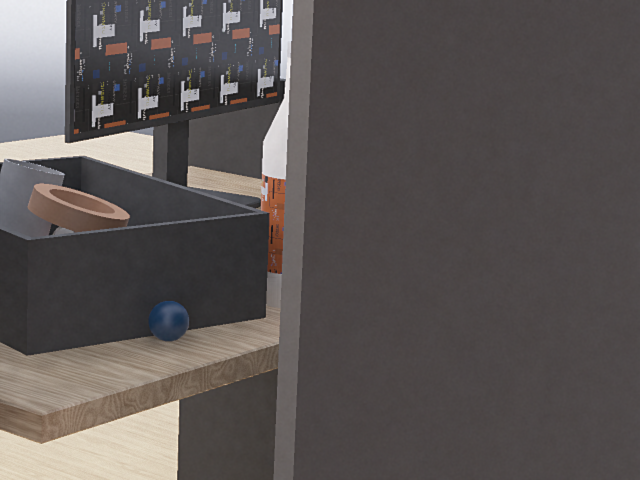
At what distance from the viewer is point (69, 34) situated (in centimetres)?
218.6

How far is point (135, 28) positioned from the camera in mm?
2307

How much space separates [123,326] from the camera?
1790 mm

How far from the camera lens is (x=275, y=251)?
6.367ft

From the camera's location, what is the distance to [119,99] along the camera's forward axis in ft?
7.541

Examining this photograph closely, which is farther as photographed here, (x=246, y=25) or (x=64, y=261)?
(x=246, y=25)

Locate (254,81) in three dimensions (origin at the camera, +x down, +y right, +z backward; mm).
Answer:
(-242, -100, -2602)

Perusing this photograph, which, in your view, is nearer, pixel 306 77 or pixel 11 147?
pixel 306 77

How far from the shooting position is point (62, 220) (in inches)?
72.32

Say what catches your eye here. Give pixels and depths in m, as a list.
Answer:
- monitor [168,70]: 2.392 m

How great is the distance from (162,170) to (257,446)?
591 millimetres

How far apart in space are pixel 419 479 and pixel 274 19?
125.5cm

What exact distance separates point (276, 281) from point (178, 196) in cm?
16.3

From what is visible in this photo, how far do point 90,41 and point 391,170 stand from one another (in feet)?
3.029

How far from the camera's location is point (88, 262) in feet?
5.734

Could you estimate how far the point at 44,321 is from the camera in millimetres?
1729

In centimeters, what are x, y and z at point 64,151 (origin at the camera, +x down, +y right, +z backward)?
(-39.6, -114.4, -763.3)

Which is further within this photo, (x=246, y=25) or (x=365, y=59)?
(x=246, y=25)
